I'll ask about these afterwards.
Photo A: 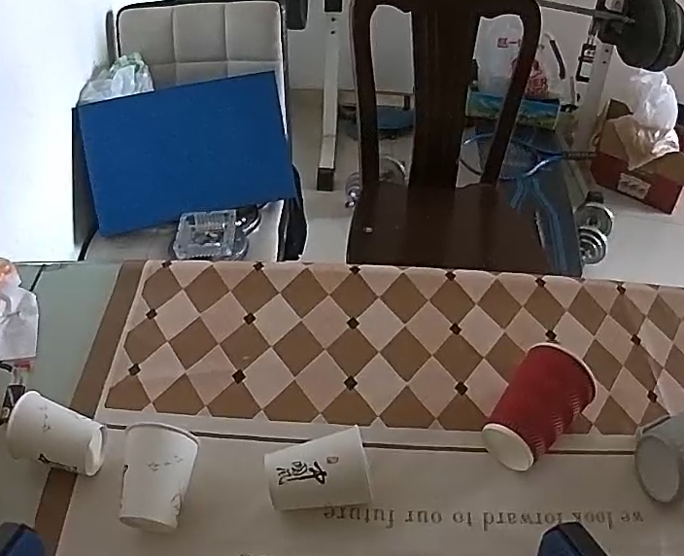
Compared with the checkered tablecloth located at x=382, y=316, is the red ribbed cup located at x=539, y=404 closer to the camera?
Yes
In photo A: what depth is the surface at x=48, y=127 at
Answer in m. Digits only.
1.02
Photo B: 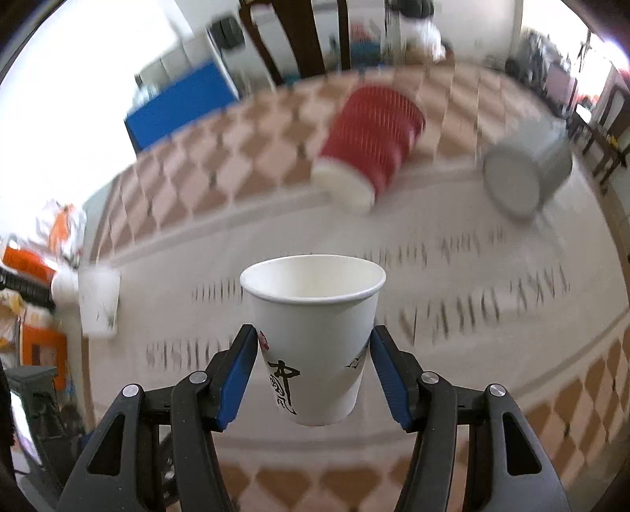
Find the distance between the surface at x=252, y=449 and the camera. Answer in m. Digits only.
0.17
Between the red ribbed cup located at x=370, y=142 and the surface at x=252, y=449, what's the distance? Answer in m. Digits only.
0.28
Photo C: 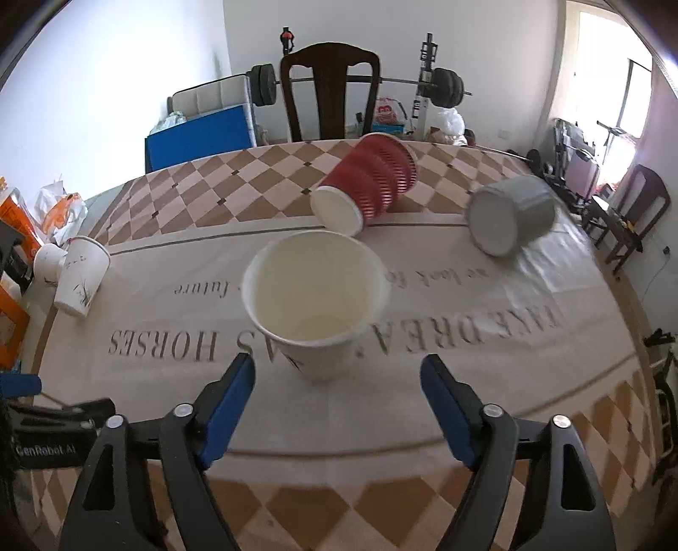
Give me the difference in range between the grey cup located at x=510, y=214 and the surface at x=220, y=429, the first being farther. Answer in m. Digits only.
0.14
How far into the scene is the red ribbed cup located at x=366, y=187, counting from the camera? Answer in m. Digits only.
0.24
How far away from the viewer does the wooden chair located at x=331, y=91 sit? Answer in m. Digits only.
0.87
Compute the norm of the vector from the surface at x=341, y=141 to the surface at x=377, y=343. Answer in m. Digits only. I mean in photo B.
0.15
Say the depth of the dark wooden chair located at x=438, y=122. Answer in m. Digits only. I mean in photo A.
1.35
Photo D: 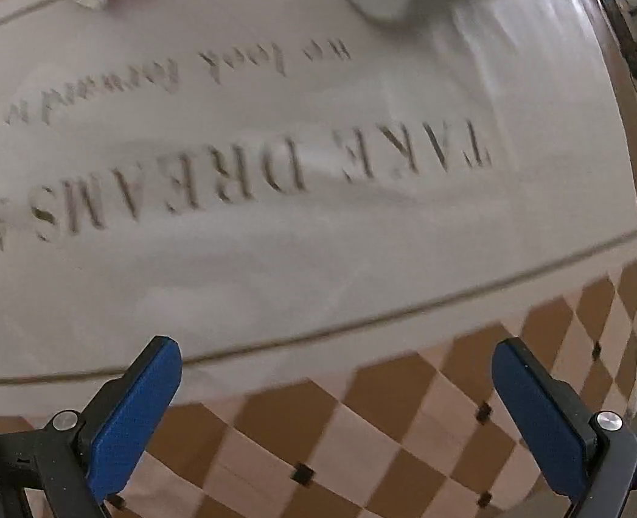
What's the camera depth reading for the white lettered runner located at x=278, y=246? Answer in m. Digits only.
0.19
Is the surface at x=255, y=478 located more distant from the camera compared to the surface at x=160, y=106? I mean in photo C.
No
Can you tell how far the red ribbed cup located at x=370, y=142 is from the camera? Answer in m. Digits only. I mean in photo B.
0.17
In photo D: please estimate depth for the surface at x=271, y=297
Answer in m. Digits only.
0.19
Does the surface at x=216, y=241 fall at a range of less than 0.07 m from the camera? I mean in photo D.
No
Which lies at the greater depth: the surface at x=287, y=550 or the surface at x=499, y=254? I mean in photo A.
surface at x=499, y=254
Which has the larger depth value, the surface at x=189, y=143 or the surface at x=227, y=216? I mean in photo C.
surface at x=189, y=143
